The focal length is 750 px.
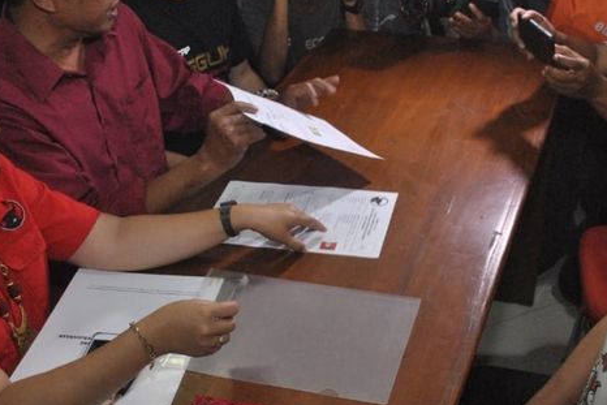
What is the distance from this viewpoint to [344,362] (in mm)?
1103

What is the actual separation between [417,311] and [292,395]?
25 cm

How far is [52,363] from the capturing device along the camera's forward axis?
113cm

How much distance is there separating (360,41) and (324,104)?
41 cm

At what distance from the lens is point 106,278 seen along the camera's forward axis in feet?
4.35

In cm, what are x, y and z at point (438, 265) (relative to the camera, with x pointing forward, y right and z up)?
(128, 23, -11)

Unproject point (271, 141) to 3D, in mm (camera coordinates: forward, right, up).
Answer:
(1714, -71, 137)

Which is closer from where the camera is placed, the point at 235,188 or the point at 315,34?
the point at 235,188

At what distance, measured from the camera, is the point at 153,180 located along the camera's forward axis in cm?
165

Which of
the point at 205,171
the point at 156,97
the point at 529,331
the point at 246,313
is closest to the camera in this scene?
the point at 246,313

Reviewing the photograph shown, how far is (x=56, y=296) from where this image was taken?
1.37 meters

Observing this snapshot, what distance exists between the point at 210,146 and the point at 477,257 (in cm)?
59

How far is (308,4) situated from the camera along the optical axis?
2.43 m

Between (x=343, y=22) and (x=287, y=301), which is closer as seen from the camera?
(x=287, y=301)

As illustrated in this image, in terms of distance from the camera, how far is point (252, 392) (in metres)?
1.07

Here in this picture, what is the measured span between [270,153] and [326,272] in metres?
0.46

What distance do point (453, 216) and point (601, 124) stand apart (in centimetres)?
109

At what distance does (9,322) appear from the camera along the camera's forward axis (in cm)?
120

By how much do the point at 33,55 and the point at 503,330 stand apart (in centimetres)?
147

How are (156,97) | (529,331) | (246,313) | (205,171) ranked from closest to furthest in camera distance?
(246,313) → (205,171) → (156,97) → (529,331)

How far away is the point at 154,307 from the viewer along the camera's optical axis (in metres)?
1.22

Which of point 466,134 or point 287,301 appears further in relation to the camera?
point 466,134

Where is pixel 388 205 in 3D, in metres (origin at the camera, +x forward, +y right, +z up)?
(1.44, 0.16, -0.01)
